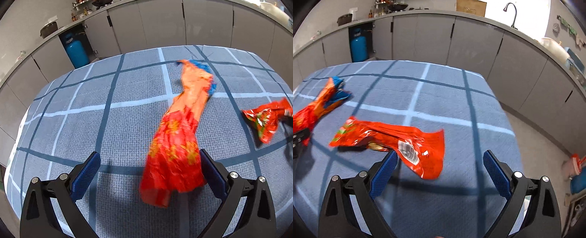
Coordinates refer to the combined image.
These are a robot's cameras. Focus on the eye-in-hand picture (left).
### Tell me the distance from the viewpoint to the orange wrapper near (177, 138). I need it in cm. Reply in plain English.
The estimated depth of the orange wrapper near (177, 138) from the camera is 9.3cm.

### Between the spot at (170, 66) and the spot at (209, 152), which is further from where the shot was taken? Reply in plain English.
Depth comparison of the spot at (209, 152) and the spot at (170, 66): the farther is the spot at (170, 66).

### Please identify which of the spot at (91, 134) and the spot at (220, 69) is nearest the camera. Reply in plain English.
Of the spot at (91, 134) and the spot at (220, 69), the camera is closer to the spot at (91, 134).

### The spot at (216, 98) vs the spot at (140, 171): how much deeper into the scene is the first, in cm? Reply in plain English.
Along the optical axis, the spot at (216, 98) lies beyond the spot at (140, 171) by 3.7cm.

